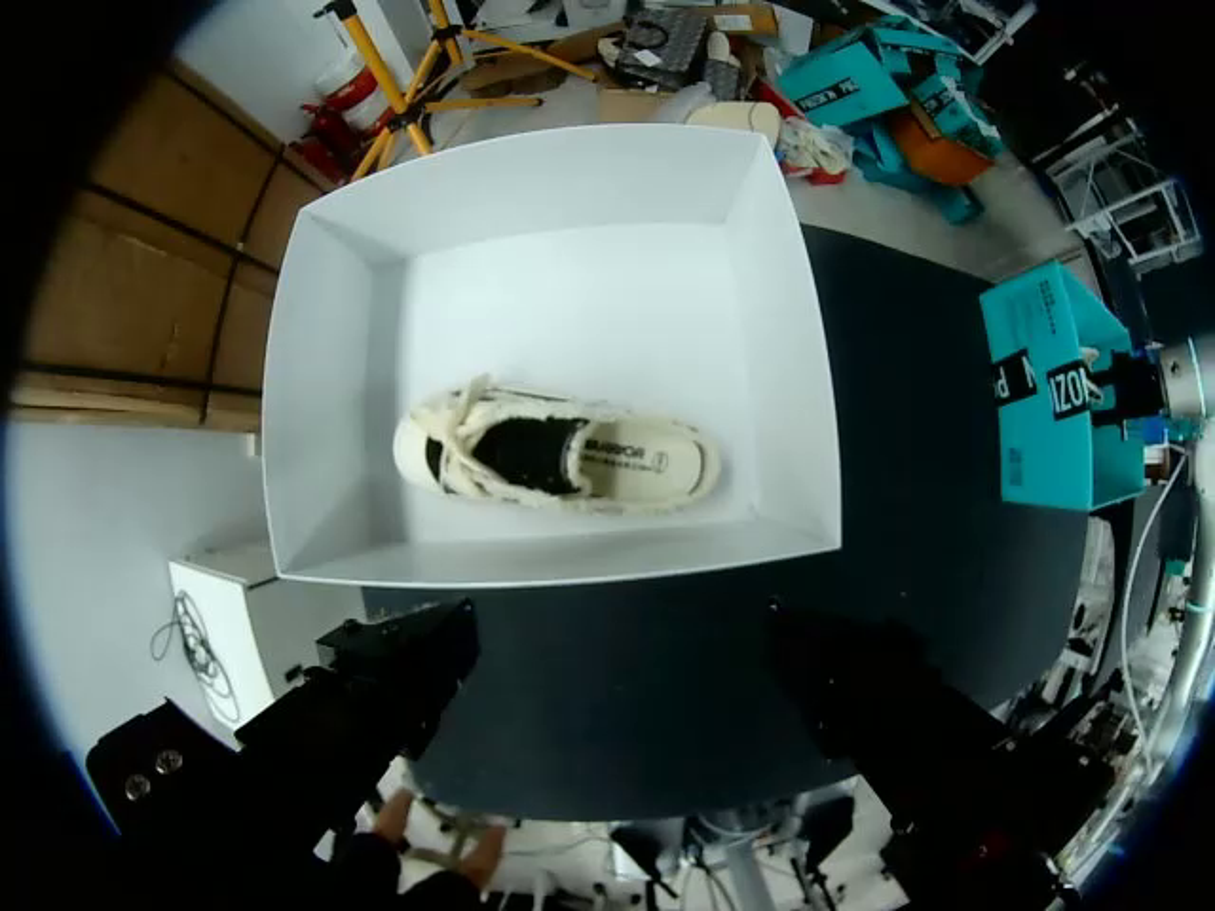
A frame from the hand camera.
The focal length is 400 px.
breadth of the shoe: 7.2 cm
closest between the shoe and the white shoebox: the shoe
